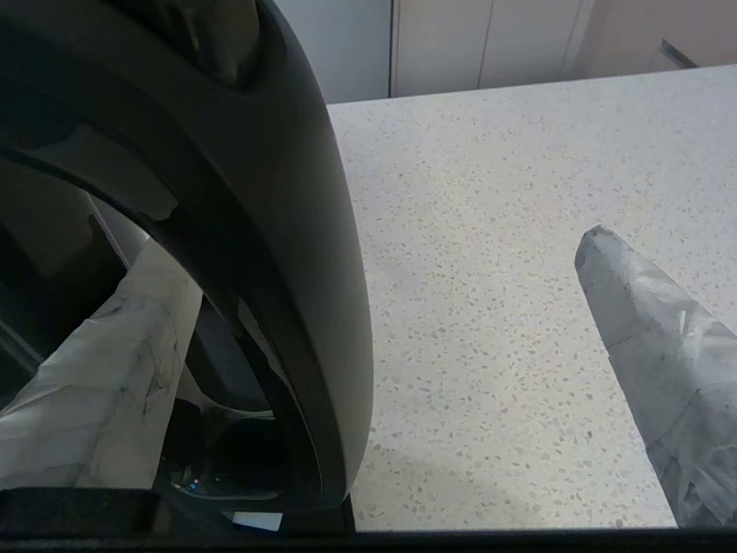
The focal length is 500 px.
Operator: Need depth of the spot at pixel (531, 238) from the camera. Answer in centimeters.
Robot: 33.4 centimeters.
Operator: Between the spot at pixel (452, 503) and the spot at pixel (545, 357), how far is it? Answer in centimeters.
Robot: 9.7 centimeters.
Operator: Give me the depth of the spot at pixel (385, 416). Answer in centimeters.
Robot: 25.2 centimeters.
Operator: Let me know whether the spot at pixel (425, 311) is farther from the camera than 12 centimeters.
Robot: Yes.
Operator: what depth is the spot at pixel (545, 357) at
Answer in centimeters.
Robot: 27.4 centimeters.
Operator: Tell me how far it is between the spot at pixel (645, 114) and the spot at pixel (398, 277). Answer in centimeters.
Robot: 28.7 centimeters.
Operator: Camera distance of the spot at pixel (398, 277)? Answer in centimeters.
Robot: 31.2 centimeters.
